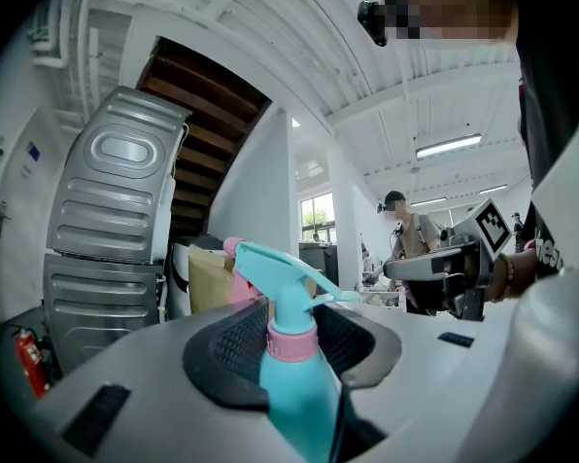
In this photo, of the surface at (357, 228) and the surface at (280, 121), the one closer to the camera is the surface at (280, 121).
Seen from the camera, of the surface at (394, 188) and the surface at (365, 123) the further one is the surface at (394, 188).
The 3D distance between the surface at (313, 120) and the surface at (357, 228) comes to one hundred thirty-five centimetres.
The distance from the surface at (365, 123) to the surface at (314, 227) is two hundred sixty-five centimetres.
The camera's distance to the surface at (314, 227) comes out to three hundred eighty-five centimetres.
